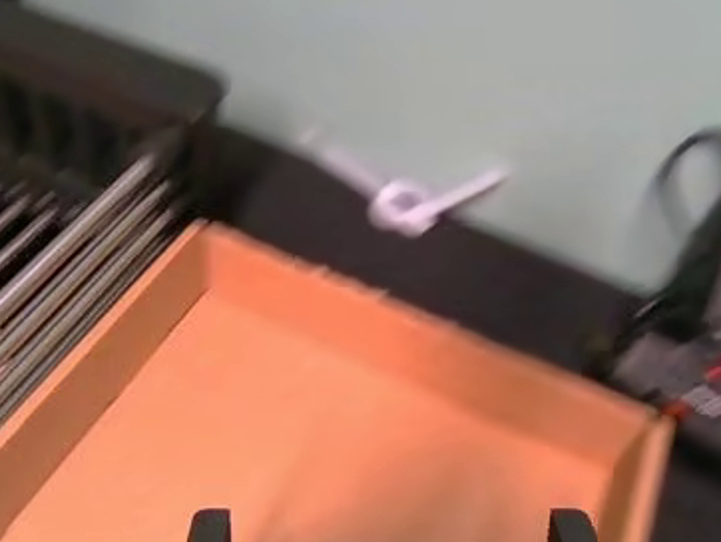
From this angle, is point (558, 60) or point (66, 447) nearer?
point (66, 447)

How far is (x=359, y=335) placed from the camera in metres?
0.324

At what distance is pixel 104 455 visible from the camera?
292 mm

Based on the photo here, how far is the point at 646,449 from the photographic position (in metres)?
0.274

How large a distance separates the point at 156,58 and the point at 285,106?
107 millimetres

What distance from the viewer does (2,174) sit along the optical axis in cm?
37.7

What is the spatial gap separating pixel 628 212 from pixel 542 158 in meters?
0.045

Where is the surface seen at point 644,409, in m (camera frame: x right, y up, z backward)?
(0.110, -0.054, -0.301)

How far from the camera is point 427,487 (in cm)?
29.6

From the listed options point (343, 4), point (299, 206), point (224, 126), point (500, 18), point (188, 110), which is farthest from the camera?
point (224, 126)

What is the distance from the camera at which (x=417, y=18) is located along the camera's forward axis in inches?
13.49

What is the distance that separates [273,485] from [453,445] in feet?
0.238

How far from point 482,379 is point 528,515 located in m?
0.054

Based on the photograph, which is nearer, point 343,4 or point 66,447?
point 66,447

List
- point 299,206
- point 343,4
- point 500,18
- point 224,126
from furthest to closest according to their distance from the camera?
point 224,126
point 299,206
point 343,4
point 500,18

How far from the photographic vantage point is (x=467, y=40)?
0.337 meters

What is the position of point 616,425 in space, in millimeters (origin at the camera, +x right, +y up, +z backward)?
(96, -58, -291)

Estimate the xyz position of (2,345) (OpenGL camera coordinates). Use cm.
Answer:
(-11.4, -2.4, -24.8)

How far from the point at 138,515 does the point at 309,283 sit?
10.9 cm

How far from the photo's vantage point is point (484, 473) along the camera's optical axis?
0.303 metres

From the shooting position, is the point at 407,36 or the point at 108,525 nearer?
the point at 108,525

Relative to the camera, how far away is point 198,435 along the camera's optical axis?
302mm

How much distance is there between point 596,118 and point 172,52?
23.2 cm
